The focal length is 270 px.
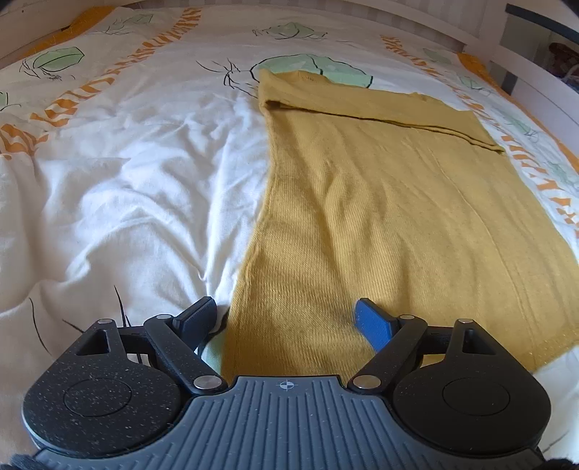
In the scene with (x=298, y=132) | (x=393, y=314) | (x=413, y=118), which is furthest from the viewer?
(x=413, y=118)

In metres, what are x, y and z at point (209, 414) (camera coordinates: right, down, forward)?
(-0.017, 0.038, 0.048)

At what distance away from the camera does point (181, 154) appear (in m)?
0.21

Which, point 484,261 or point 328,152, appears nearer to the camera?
point 484,261

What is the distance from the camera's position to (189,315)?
106 mm

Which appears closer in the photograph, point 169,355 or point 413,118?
point 169,355

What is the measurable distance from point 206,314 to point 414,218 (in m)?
0.17

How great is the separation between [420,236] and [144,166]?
228 mm

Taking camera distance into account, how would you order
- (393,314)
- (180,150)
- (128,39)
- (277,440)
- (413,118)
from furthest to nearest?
(128,39), (413,118), (180,150), (393,314), (277,440)

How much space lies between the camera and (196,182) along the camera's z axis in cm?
19.6

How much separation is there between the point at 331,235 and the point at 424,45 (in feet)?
4.29

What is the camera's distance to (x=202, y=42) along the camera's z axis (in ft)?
1.78

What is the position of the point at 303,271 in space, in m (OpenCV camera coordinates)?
(0.010, 0.017, 0.152)

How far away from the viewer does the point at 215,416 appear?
1.90 inches

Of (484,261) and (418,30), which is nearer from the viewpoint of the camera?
(484,261)

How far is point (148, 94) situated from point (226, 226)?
11.58 inches

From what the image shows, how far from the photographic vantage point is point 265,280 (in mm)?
144

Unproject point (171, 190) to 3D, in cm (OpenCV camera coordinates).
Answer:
(-8.4, -3.7, 18.3)

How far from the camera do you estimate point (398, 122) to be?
308mm

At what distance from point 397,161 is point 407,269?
136 mm

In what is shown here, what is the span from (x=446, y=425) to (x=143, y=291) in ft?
0.50

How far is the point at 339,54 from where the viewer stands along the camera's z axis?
54.8 centimetres

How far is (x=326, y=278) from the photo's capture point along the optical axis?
5.95 inches
